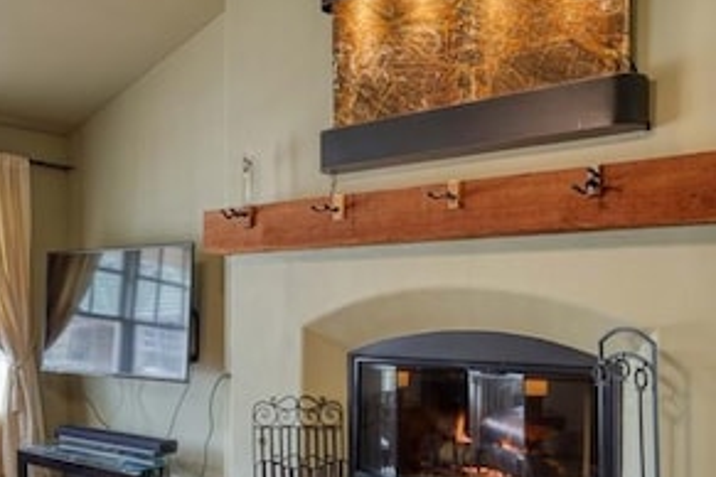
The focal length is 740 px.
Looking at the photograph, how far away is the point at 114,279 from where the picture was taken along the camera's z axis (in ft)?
13.0

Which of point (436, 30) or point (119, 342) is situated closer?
point (436, 30)

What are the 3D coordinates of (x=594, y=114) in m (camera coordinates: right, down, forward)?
(0.73, -0.38, 2.49)

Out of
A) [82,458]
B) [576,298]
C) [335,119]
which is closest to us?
[576,298]

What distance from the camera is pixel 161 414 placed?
13.6ft

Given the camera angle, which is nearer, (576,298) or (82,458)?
(576,298)

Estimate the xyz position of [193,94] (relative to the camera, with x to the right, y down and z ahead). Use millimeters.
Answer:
(-925, -781, 4127)

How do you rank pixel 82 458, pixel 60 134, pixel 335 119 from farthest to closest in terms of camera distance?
pixel 60 134
pixel 82 458
pixel 335 119

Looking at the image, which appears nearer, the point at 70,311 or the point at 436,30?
the point at 436,30

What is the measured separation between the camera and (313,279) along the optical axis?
317cm

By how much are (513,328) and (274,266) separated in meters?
1.10

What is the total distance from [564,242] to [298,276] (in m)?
1.14

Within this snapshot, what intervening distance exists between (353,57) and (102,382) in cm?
267

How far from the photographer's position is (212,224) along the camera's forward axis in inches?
134

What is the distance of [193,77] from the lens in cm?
413

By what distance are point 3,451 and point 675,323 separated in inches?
146

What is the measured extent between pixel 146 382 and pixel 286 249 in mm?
1647

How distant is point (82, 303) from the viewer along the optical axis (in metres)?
4.06

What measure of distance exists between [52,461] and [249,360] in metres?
1.38

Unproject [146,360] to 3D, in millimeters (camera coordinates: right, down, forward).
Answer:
(-1113, 639, 3733)

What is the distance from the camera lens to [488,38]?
9.05ft

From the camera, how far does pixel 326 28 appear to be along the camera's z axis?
10.7 feet

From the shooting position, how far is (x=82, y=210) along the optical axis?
4.72 metres
